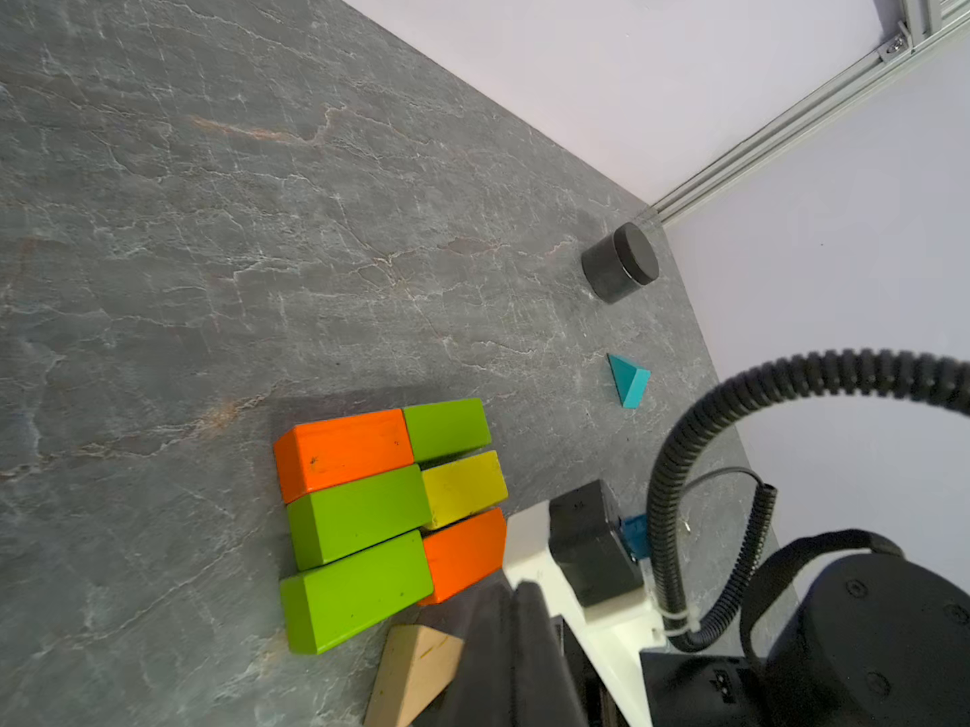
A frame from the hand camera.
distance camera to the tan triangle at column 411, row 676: 205 millimetres
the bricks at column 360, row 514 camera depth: 215 millimetres
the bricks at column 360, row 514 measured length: 67 millimetres
